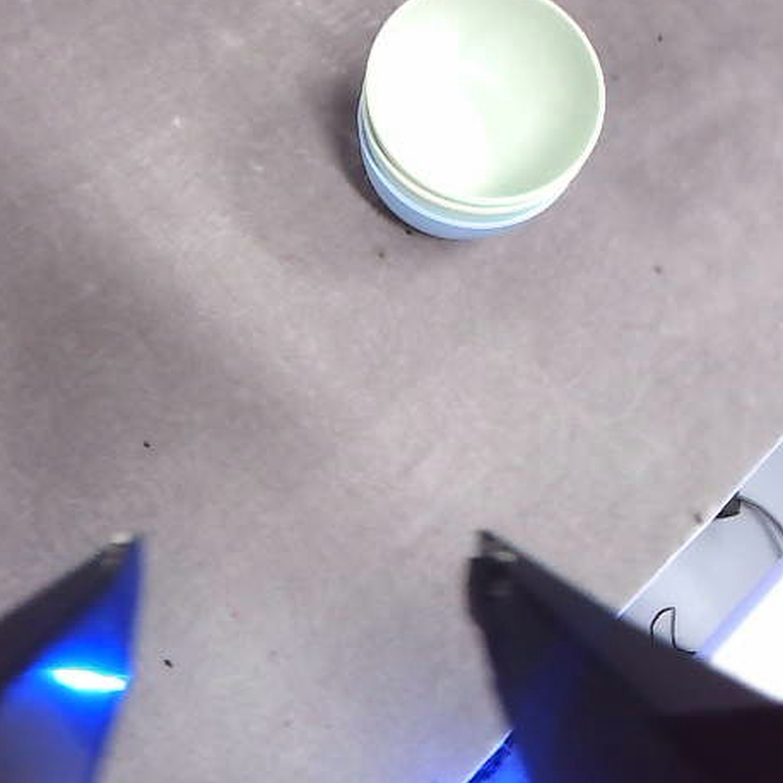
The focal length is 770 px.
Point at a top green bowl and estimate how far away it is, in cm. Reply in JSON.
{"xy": [486, 89], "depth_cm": 51.0}
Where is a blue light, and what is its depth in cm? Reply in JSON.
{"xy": [79, 679], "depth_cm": 9.1}
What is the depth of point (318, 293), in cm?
49.3
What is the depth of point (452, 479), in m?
0.465
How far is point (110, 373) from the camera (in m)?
0.468
